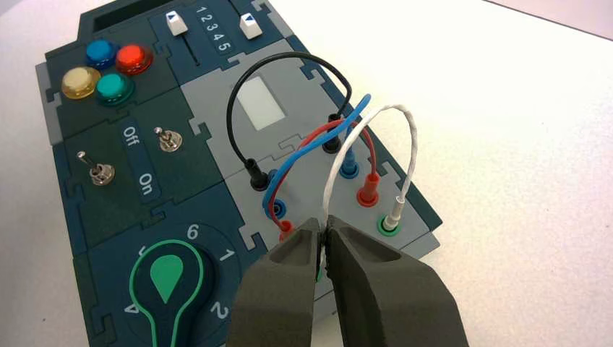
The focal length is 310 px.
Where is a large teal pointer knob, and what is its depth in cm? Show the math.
Location: (167, 277)
Opposite edges: (130, 293), (204, 293)
Size in the image = 204 - 130 = 74 px
Actual size ~ 3.9 cm
Distance from the camera = focal length * actual size / size in the image = 310 * 3.9 / 74 = 16.3 cm
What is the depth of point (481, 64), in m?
0.349
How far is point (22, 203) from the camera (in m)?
0.315
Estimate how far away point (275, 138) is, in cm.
22.5
